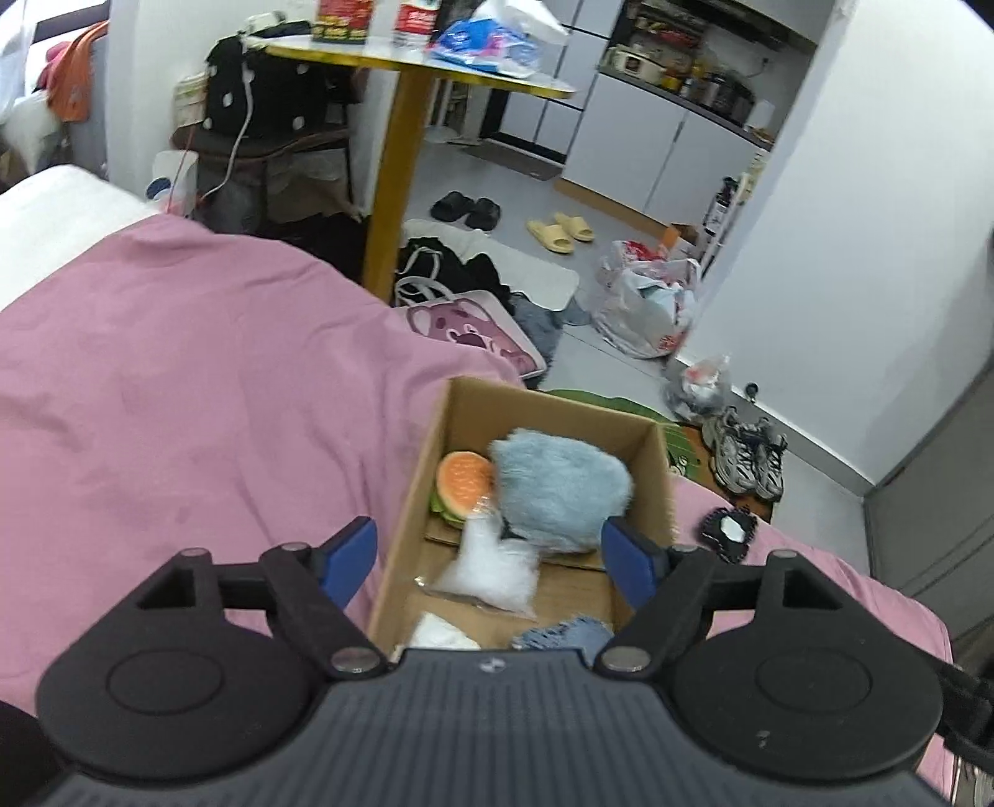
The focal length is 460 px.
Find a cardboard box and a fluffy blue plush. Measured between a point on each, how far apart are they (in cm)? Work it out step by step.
Cardboard box: pixel (478, 413), depth ≈ 33.2 cm
Fluffy blue plush: pixel (560, 488), depth ≈ 28.1 cm
Gap in the image plane ≈ 7.0 cm
Depth gap = 33.2 − 28.1 = 5.1 cm
Distance = √(gap in the image plane² + depth gap²) = √(7.0² + 5.1²) = 8.7 cm
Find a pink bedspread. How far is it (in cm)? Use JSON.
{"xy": [198, 388], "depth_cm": 34.7}
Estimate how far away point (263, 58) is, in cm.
74.6
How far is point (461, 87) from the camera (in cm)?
238.4
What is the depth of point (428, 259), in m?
1.17
